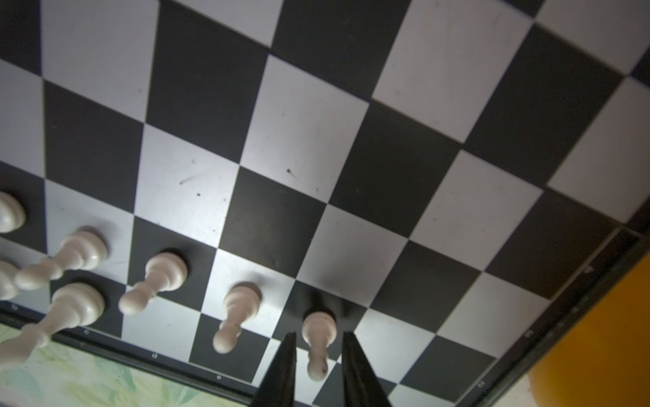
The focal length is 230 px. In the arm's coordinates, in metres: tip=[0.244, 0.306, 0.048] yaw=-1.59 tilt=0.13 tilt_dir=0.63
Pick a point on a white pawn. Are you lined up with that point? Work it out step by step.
White pawn: at (317, 348)
Going straight down, the gripper lands at: (316, 345)
Error right in the picture ≈ 0.001 m
Error up in the picture ≈ 0.002 m
Picture right, in the arm's axes = (cos(yaw), sin(yaw)) = (cos(-1.59), sin(-1.59)) = (-0.019, -1.000)
Picture up, in the arm's axes = (-sin(yaw), cos(yaw)) = (1.000, -0.019)
Move = error right · picture right + error up · picture up = 0.001 · (-0.019, -1.000) + 0.002 · (1.000, -0.019) = (0.002, -0.001) m
Target = tip + move = (0.244, 0.306) + (0.002, -0.001) = (0.246, 0.305) m
Distance to move = √(0.002² + (-0.001)²) = 0.002 m
Lined up (within 0.02 m)? 0.002 < 0.02, so yes
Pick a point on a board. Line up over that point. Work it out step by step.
Board: at (308, 122)
Going straight down, the gripper lands at: (316, 345)
Error right in the picture ≈ -0.004 m
Error up in the picture ≈ 0.081 m
Picture right, in the arm's axes = (cos(yaw), sin(yaw)) = (cos(-1.59), sin(-1.59)) = (-0.019, -1.000)
Picture up, in the arm's axes = (-sin(yaw), cos(yaw)) = (1.000, -0.019)
Move = error right · picture right + error up · picture up = -0.004 · (-0.019, -1.000) + 0.081 · (1.000, -0.019) = (0.081, 0.002) m
Target = tip + move = (0.244, 0.306) + (0.081, 0.002) = (0.325, 0.308) m
Distance to move = √(0.081² + 0.002²) = 0.081 m
Lined up already (within 0.02 m)? 0.081 ≥ 0.02, so no
